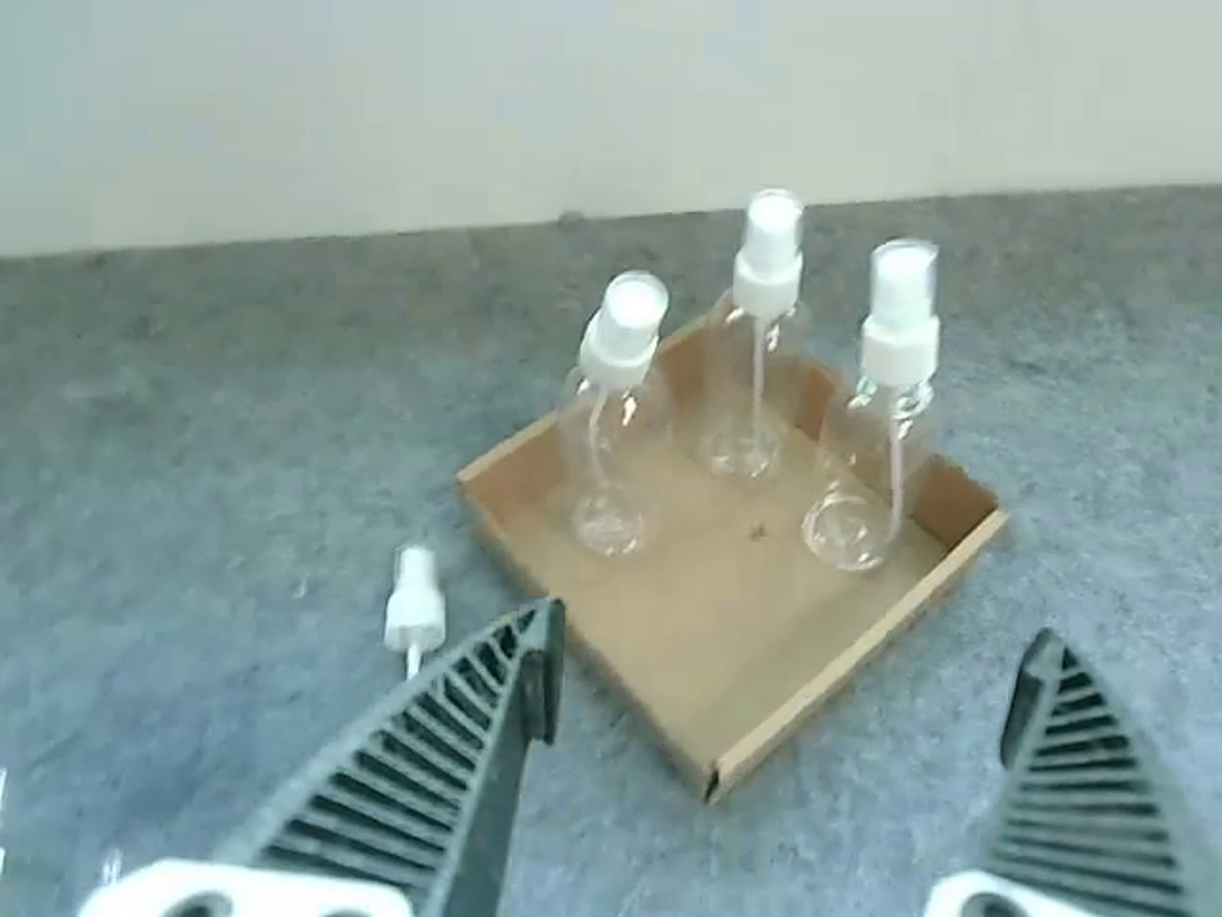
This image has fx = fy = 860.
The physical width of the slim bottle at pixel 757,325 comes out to 1.6 in.
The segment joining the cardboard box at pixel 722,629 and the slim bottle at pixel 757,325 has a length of 4.8 in.
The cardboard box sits 13.5 in from the camera.
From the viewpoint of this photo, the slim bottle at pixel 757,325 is 12.3 in away.
